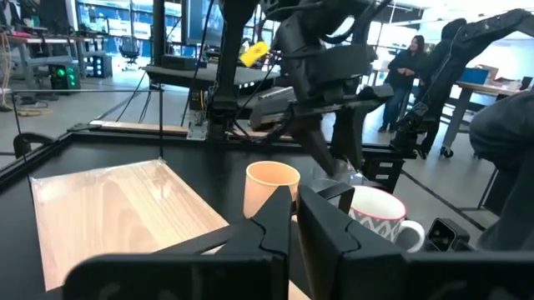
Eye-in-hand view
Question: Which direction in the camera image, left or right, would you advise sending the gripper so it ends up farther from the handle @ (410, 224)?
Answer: left

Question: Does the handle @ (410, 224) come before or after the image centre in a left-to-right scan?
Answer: after

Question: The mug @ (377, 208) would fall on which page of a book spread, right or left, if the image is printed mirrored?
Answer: left

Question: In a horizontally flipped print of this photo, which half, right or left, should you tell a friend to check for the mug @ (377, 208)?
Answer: left

